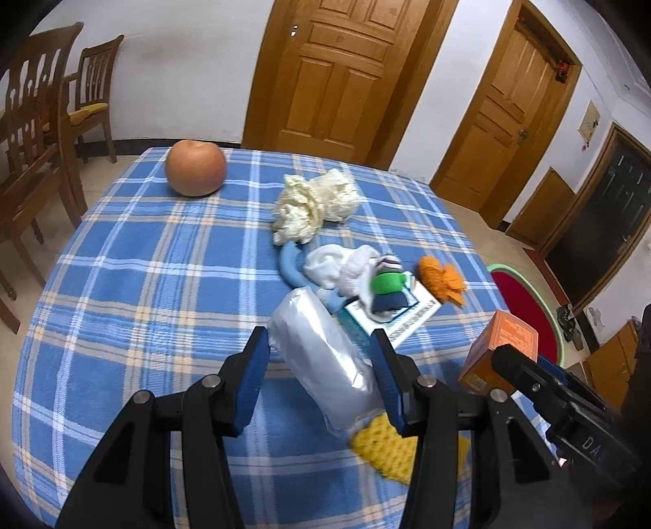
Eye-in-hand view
**Please report the distance between the lens and the spot at pixel (471, 330).
(A) 0.93 m
(B) 0.58 m
(C) 0.37 m
(D) 0.23 m**
(D)

**Is the spot at pixel (527, 178) or the spot at pixel (425, 241) the nearer one?
(A) the spot at pixel (425, 241)
(B) the spot at pixel (527, 178)**
(A)

**Distance from camera: which is greater, the spot at pixel (255, 479) or the spot at pixel (137, 289)?
(A) the spot at pixel (255, 479)
(B) the spot at pixel (137, 289)**
(B)

